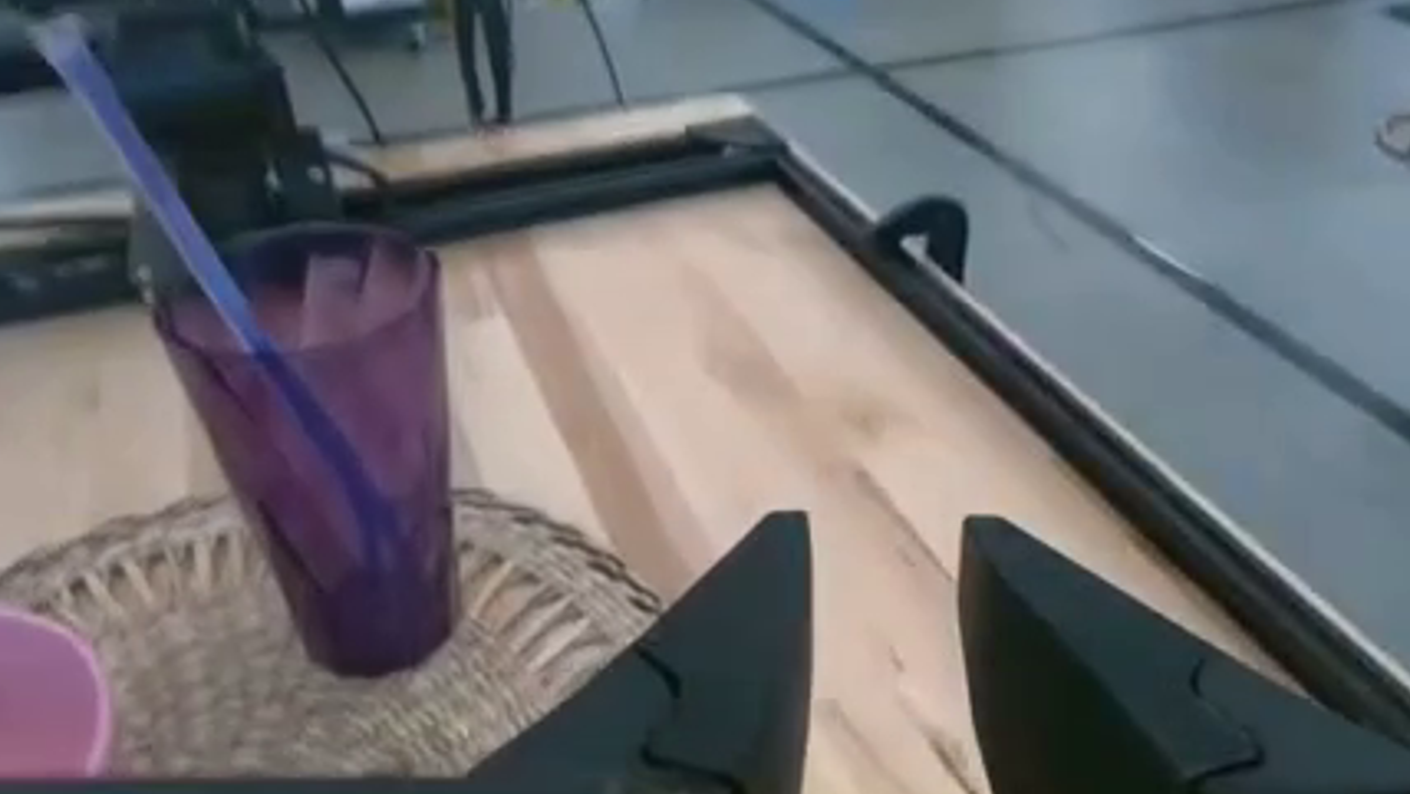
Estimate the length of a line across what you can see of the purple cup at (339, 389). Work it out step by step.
True size ≈ 16.2 cm
Opposite edges: (267, 234), (450, 629)
Size in the image = √((450 − 267)² + (629 − 234)²) = 435 px
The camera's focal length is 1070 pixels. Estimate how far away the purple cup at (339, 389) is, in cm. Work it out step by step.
Depth = focal length × true size ÷ size in the image = 1070 × 16.2 ÷ 435 = 39.8 cm
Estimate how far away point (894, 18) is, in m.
3.940
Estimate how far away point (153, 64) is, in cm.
58.1
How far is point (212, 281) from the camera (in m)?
0.311
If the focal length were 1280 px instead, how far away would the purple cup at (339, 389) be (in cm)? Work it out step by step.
Depth = focal length × true size ÷ size in the image = 1280 × 16.2 ÷ 435 = 47.7 cm
